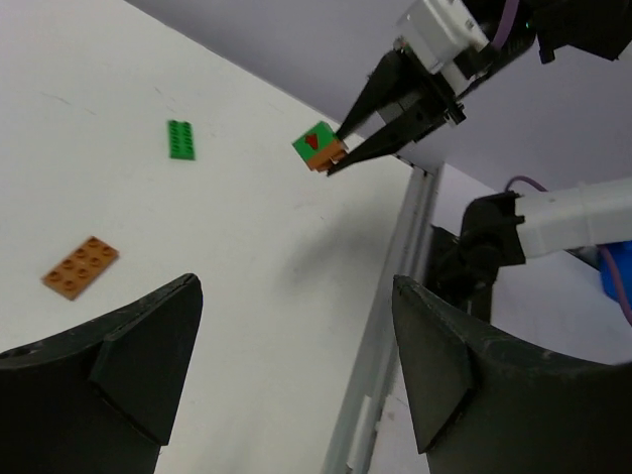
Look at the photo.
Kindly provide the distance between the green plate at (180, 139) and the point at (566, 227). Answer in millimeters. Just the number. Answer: 468
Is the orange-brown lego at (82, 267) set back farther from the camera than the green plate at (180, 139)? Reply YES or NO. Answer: NO
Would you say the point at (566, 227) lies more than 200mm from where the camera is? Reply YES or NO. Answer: YES
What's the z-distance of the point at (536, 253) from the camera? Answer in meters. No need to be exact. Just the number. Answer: 0.43
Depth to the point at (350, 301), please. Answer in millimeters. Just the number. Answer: 484
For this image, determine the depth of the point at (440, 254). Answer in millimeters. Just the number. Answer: 588
